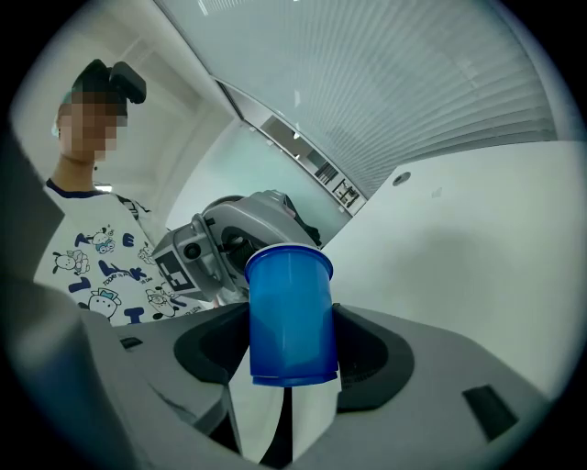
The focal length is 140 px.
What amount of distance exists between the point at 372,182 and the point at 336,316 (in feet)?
2.887

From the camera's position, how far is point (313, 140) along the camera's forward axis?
0.868 metres

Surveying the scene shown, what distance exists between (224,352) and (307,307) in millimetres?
51

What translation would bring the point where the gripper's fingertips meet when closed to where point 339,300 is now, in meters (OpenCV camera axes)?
(0.099, 0.076, 0.139)

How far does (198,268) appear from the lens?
137mm

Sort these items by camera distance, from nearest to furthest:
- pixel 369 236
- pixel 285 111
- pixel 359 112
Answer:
1. pixel 369 236
2. pixel 359 112
3. pixel 285 111

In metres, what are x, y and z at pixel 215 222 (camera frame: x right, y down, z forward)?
(-0.074, -0.011, 0.123)

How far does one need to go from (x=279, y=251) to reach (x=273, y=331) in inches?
1.84

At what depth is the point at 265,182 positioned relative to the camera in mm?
1834

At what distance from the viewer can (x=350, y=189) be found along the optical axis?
7.065ft

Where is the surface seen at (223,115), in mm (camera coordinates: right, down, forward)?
(-1067, -1840, 1611)

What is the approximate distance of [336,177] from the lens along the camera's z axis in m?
2.095

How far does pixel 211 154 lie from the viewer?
67.45 inches

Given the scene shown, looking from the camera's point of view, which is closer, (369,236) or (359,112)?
(369,236)

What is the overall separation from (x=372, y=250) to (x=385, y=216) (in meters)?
0.105

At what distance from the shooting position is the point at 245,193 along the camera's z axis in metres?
1.852

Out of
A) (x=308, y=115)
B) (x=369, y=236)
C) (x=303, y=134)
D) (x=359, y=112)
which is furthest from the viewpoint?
(x=303, y=134)

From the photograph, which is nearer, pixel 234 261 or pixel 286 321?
pixel 286 321

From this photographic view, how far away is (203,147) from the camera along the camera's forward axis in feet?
5.451

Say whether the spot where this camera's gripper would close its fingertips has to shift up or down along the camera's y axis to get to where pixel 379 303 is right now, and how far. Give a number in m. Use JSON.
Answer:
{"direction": "down", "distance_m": 0.050}

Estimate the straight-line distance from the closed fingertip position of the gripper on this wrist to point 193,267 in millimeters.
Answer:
106

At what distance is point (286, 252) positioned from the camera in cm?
8.6

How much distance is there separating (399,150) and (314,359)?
0.638 m

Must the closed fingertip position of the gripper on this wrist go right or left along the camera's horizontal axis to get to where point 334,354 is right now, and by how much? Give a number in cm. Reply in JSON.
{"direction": "right", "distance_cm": 3.2}

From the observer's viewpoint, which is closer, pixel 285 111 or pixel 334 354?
pixel 334 354

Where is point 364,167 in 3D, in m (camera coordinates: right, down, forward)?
(0.407, -0.376, 0.684)

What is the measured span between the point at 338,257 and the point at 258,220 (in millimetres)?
306
